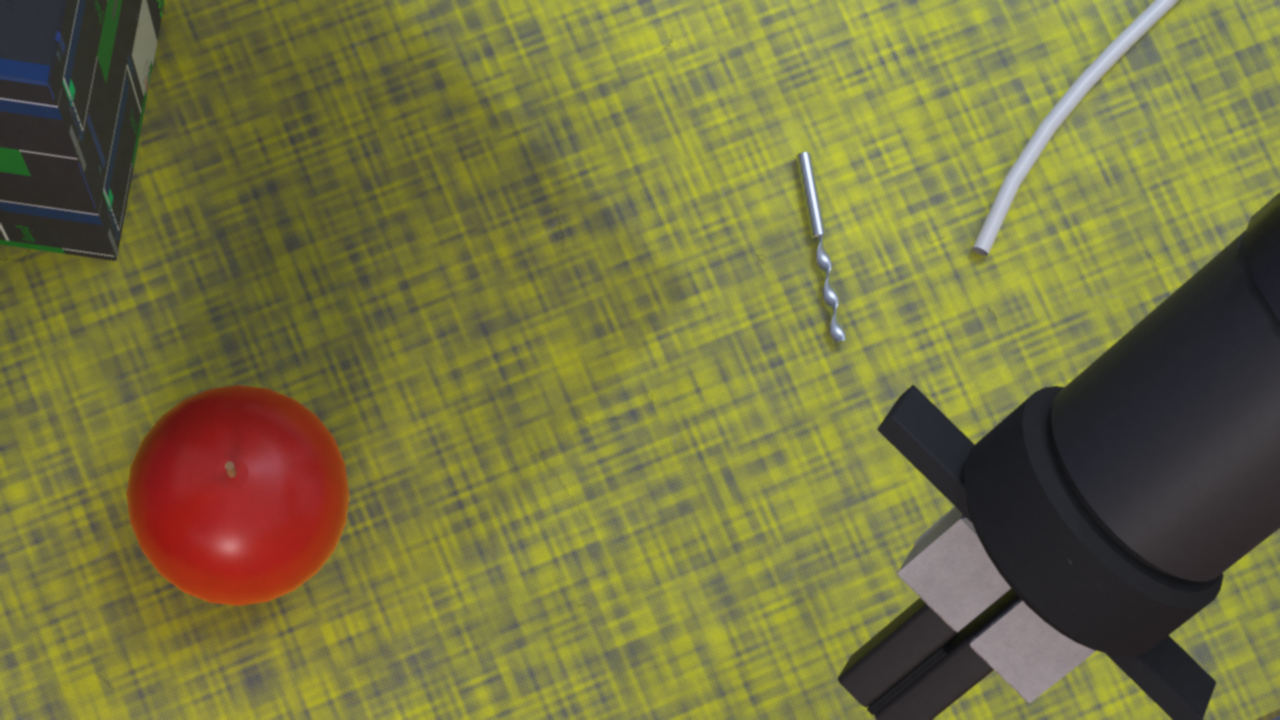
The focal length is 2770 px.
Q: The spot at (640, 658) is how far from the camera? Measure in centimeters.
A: 86
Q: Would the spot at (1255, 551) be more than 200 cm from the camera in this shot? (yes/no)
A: No.
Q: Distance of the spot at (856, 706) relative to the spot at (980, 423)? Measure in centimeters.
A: 10
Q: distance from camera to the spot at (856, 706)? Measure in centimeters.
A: 86
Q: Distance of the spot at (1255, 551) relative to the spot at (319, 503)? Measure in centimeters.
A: 30
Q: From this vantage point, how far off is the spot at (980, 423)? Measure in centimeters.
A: 88
